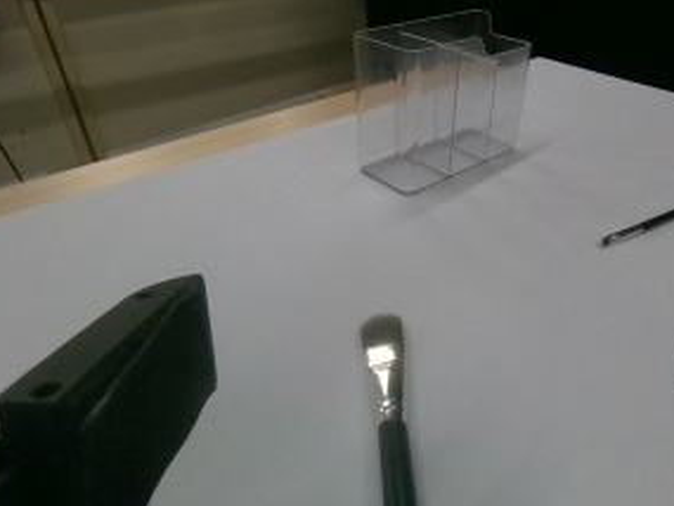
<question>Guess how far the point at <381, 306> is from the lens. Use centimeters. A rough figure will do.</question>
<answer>27 centimeters.</answer>
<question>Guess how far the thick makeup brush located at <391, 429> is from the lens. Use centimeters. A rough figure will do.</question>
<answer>20 centimeters.</answer>
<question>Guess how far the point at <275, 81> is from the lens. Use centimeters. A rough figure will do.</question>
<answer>161 centimeters.</answer>
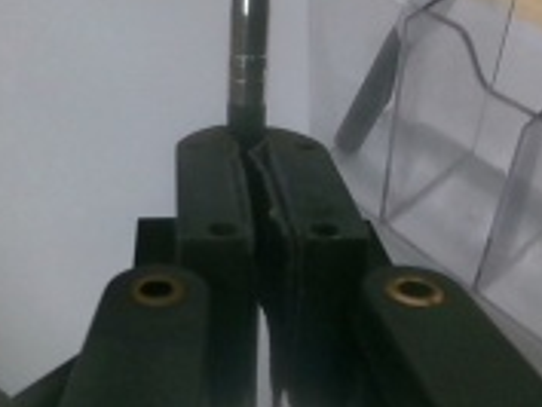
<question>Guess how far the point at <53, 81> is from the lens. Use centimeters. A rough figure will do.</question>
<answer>33 centimeters.</answer>
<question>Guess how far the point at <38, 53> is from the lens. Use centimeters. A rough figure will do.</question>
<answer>35 centimeters.</answer>
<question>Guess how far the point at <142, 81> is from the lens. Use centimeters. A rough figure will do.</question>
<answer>33 centimeters.</answer>
